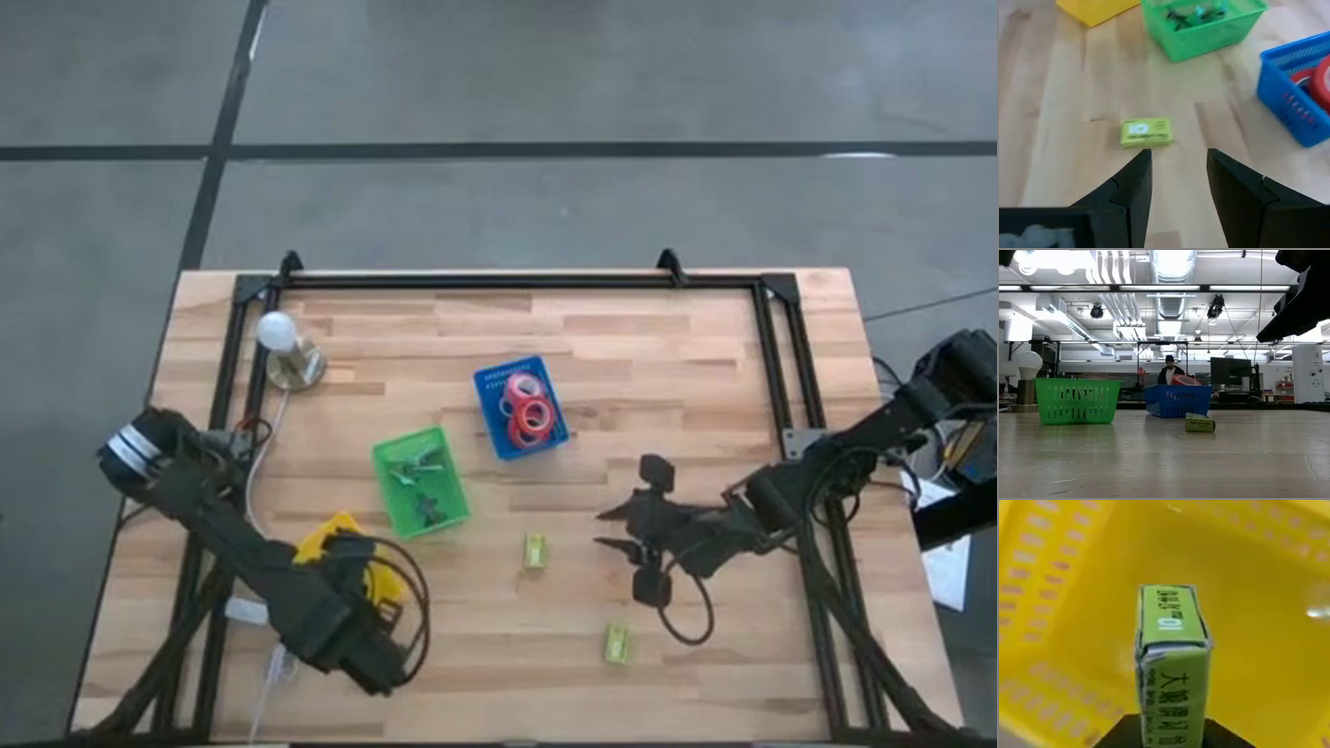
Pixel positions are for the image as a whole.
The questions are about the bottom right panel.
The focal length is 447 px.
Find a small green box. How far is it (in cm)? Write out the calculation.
Location: (1172, 643)
Edges: (1141, 710), (1205, 710)
Size in pixels = 1205 - 1141 = 64 px
Real size ~ 1.2 cm
Depth = focal length * real size / size in pixels = 447 * 1.2 / 64 = 8.4 cm
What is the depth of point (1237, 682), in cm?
19.1
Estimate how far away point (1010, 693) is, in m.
0.175
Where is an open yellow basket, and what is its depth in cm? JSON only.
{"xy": [1289, 696], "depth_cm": 18.5}
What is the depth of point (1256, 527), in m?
0.164
